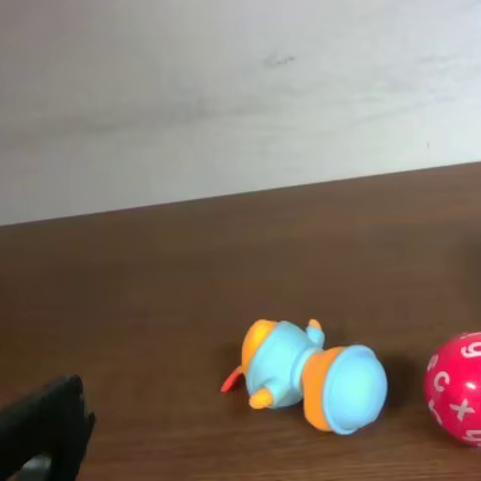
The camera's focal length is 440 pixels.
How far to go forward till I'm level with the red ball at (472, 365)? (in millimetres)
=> Looks like 113 mm.
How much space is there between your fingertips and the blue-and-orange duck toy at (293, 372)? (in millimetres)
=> The gap is 192 mm.
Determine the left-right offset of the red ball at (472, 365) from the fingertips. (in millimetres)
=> About 95 mm to the right.
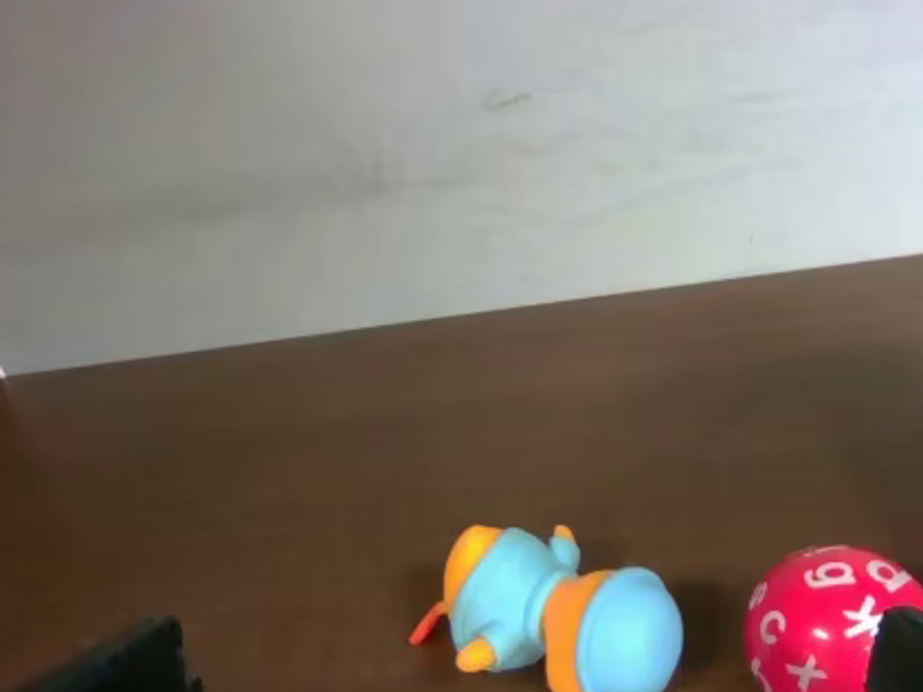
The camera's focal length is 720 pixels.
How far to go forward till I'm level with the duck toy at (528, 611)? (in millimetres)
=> Looks like 144 mm.
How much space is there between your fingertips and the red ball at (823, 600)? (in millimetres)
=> The gap is 169 mm.
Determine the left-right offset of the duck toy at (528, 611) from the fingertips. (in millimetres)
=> About 4 mm to the left.
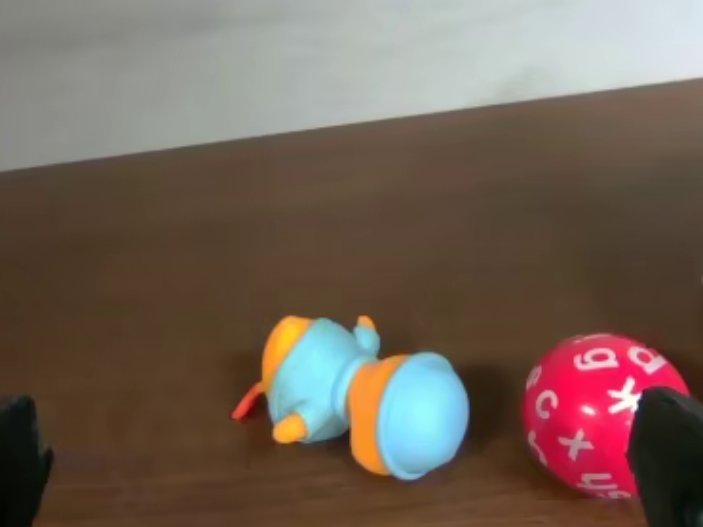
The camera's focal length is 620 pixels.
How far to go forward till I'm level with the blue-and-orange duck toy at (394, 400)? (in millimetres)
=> Looks like 121 mm.
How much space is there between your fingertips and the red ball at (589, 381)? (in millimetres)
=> The gap is 174 mm.
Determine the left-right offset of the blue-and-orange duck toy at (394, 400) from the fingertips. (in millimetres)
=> About 20 mm to the right.
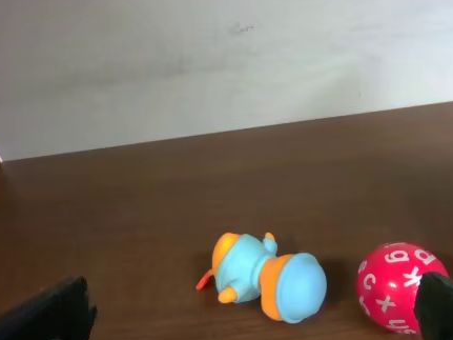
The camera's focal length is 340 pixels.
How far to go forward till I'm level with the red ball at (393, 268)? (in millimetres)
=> Looks like 109 mm.
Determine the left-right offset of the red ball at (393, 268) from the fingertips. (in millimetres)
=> About 93 mm to the right.
